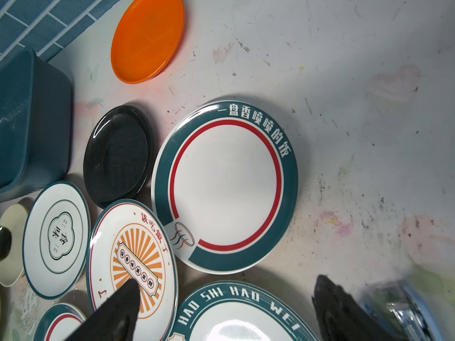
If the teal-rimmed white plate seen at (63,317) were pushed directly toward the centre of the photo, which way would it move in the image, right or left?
Right.

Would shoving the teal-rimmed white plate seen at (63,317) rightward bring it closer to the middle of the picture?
Yes.

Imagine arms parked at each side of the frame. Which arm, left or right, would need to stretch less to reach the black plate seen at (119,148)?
Left.

